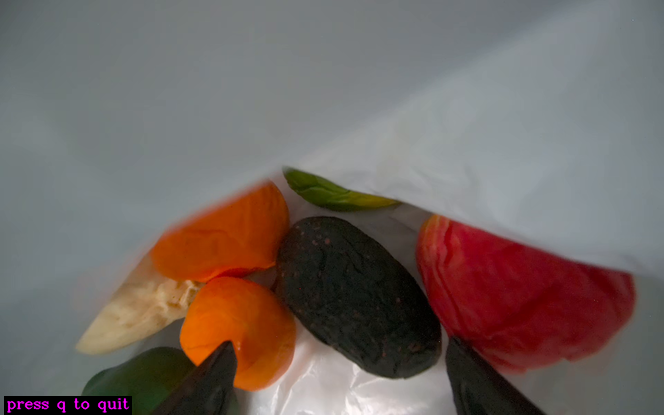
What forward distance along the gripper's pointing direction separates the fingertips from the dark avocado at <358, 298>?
1.4 centimetres.
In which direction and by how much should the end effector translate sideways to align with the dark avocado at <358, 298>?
1.1 centimetres right.
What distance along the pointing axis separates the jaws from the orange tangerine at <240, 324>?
1.6 centimetres.
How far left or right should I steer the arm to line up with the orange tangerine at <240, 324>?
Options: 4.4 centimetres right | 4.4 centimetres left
4.4 centimetres left
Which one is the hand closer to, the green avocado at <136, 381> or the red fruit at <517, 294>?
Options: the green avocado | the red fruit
the red fruit
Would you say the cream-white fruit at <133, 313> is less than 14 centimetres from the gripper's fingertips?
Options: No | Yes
Yes
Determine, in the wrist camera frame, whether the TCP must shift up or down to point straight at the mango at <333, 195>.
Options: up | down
up
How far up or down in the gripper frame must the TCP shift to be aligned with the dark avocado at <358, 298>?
1.1 centimetres up.
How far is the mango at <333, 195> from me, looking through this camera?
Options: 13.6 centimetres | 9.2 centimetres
13.6 centimetres
